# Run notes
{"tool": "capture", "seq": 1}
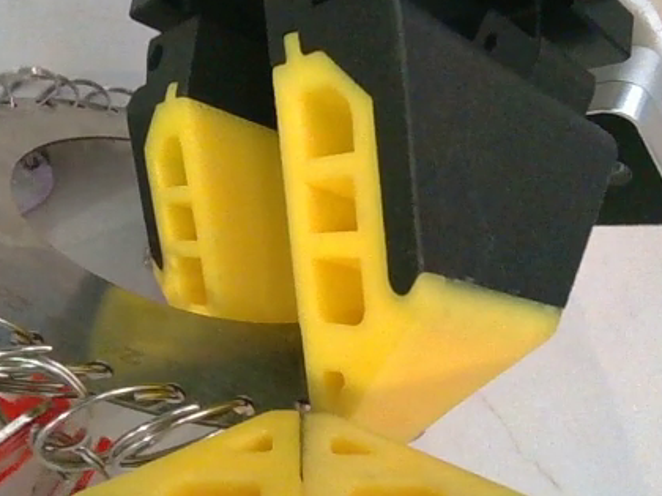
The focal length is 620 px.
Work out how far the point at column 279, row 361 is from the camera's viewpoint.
approx. 11.0 centimetres

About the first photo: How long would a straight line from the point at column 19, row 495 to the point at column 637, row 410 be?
approx. 32.1 centimetres

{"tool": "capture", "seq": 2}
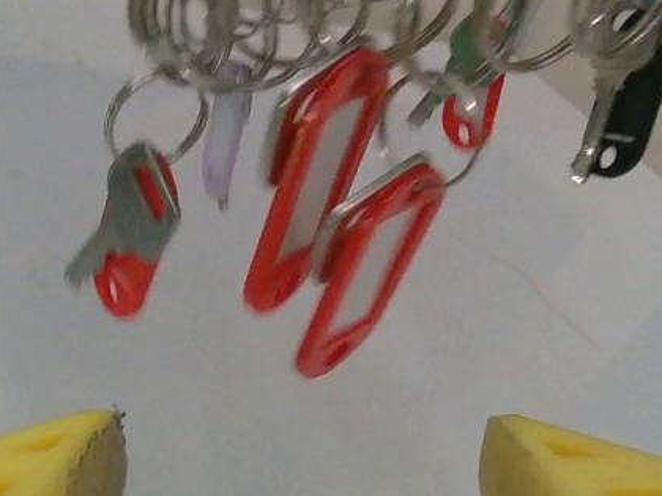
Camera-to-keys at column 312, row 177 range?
approx. 8.9 centimetres

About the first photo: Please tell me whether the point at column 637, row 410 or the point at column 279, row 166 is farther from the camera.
the point at column 637, row 410

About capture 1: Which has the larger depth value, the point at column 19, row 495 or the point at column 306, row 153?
the point at column 19, row 495

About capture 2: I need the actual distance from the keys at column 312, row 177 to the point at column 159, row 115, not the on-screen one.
approx. 36.8 centimetres

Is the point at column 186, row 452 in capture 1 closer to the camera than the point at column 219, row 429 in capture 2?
yes

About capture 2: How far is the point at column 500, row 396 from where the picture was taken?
approx. 32.6 centimetres

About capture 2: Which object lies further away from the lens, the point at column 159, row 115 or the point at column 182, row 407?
the point at column 159, row 115

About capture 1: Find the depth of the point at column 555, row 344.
approx. 32.5 centimetres

